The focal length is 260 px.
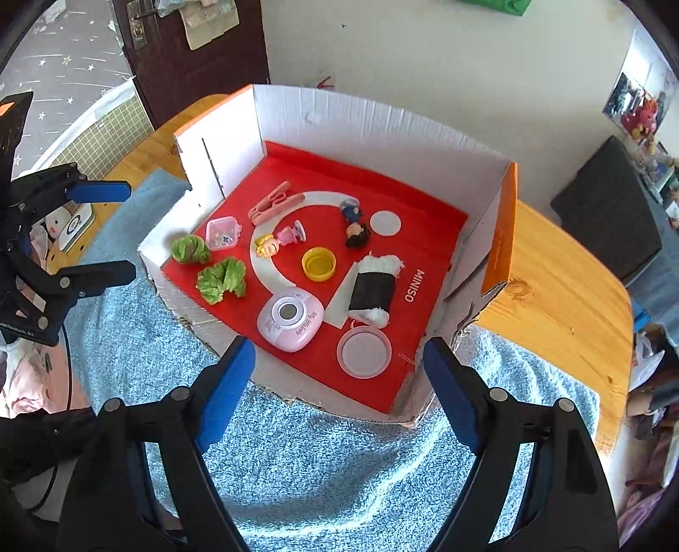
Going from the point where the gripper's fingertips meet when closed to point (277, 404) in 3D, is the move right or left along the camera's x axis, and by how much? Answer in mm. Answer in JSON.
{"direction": "left", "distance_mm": 48}

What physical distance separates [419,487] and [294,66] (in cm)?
164.7

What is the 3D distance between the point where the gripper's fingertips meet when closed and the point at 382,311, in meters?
0.077

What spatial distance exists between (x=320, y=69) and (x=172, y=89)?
2.432 feet

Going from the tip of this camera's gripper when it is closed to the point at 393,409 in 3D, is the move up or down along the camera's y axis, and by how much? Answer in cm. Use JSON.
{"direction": "down", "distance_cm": 6.7}

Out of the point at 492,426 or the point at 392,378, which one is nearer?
the point at 492,426

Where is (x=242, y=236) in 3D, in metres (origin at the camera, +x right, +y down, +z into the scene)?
(-0.094, -0.036, 0.245)

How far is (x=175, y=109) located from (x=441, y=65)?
113.4 cm

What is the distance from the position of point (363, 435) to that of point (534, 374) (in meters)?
0.171

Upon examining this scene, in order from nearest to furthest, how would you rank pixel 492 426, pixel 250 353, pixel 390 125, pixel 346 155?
1. pixel 492 426
2. pixel 250 353
3. pixel 390 125
4. pixel 346 155

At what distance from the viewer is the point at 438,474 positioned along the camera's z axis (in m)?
0.150

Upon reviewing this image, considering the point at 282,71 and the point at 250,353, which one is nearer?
the point at 250,353

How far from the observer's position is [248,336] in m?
0.202

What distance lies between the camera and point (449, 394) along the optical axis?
0.078 m

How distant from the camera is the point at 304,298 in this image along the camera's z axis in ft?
0.646

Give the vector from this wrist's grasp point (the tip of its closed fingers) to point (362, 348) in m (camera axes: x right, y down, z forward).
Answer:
(0.017, 0.022, 0.066)

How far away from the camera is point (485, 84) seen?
696 millimetres

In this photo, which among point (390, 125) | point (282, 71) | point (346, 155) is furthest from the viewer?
point (282, 71)

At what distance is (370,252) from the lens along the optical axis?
238 millimetres

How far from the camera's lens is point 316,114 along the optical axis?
0.745 feet

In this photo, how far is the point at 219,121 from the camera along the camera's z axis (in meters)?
0.196

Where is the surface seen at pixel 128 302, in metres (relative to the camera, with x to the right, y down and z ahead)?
(-0.226, 0.032, 0.213)

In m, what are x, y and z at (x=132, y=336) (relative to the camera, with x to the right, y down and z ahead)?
(-0.207, 0.065, 0.197)

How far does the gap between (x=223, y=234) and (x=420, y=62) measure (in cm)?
108.8

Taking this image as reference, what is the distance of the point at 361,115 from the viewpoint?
207 mm

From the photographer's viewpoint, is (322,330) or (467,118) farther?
(467,118)

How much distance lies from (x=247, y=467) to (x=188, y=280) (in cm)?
17.4
